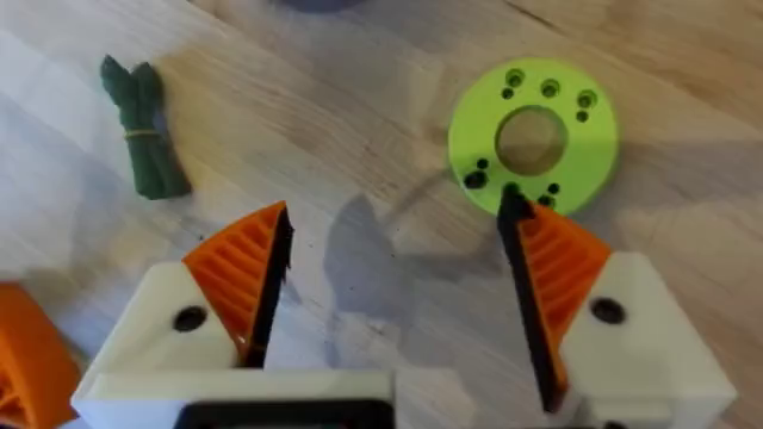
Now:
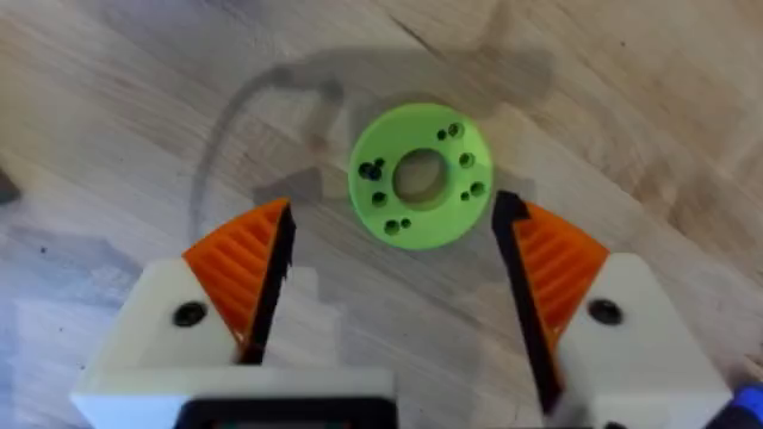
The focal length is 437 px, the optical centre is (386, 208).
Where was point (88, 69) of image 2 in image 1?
[248, 84]
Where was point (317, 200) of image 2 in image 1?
[434, 191]
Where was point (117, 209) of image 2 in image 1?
[259, 201]
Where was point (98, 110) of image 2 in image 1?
[252, 116]
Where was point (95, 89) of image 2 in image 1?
[252, 99]
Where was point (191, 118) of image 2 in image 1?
[322, 117]
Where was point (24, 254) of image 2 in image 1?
[190, 241]
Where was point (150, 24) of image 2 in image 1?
[295, 41]
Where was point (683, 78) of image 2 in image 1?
out of view
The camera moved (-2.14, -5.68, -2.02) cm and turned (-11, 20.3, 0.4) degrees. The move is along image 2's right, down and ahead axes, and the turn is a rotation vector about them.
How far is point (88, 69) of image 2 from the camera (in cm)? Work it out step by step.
Match in image 1: (248, 84)
Lens distortion: small
Without the rotation = (248, 84) rotated by (11, -20.3, -0.4) degrees = (20, -52)
Shift in y = -52 - 69 = -121 px
Pixels from centre = -52 - 208 = -260 px
Depth = (focal length × move down - pixels from centre × move ahead) / shift = (437 × (-5.68) - (-260) × (-2.02)) / (-121) = (-2482.16 - 525.2) / (-121) = -3007.36 / (-121) = 24.9 cm
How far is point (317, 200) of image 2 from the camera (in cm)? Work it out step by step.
Match in image 1: (434, 191)
Lens distortion: small
Without the rotation = (434, 191) rotated by (11, -20.3, -0.4) degrees = (275, 103)
Shift in y = 103 - 200 = -97 px
Pixels from centre = 103 - 208 = -105 px
Depth = (focal length × move down - pixels from centre × move ahead) / shift = (437 × (-5.68) - (-105) × (-2.02)) / (-97) = (-2482.16 - 212.1) / (-97) = -2694.26 / (-97) = 27.8 cm
